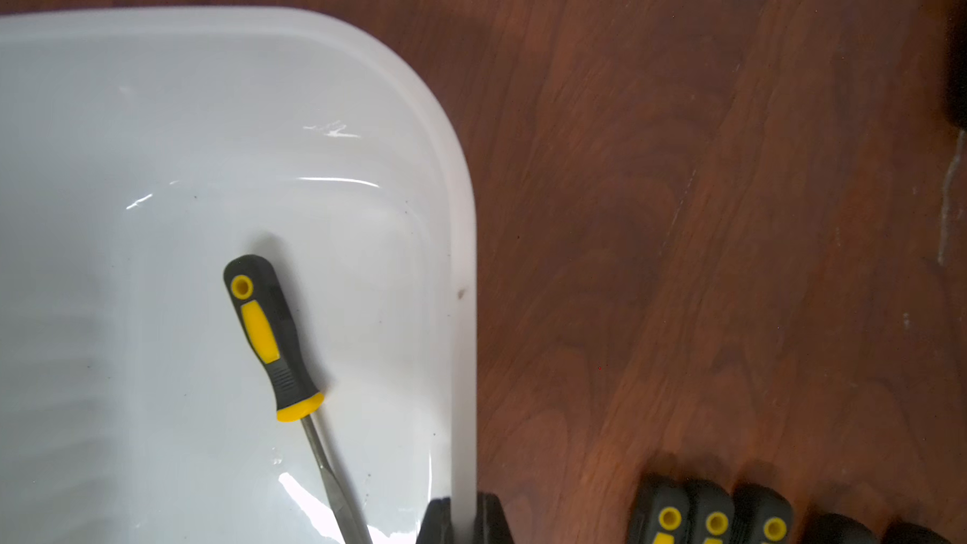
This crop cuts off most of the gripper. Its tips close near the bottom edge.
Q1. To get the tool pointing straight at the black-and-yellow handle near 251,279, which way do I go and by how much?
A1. left by 0.083 metres and up by 0.040 metres

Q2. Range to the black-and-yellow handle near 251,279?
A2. 0.135 metres

